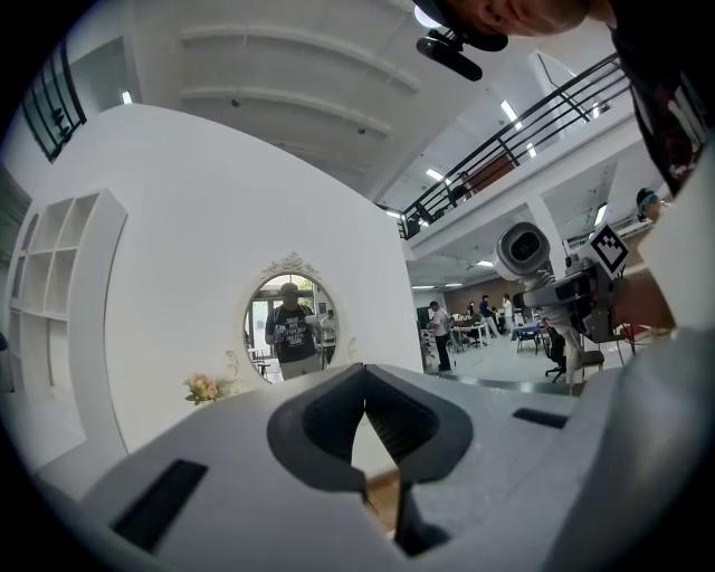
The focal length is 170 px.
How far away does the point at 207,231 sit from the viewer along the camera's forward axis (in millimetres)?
637

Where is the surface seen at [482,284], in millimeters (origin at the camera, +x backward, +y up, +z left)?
(-5731, -32, -4789)

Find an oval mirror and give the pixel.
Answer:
(288, 325)

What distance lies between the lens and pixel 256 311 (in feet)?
2.27

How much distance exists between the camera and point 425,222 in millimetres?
3931

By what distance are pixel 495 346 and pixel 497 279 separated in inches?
101.31

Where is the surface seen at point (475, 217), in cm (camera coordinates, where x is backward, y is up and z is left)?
(-242.1, 112.5, -196.7)

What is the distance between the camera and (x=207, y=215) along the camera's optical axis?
2.135 feet

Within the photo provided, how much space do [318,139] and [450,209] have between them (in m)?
3.98

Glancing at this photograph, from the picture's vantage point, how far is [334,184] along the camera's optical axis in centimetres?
112.0

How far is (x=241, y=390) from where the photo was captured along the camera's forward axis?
1.865ft

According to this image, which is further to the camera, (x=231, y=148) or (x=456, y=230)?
(x=456, y=230)

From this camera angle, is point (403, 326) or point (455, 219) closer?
point (403, 326)

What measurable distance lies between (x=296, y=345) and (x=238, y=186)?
3.101ft

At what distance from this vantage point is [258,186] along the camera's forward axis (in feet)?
2.72

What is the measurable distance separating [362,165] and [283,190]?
520.3 centimetres

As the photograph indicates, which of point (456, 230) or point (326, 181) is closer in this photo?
point (326, 181)

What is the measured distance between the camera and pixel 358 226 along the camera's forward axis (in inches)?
43.55
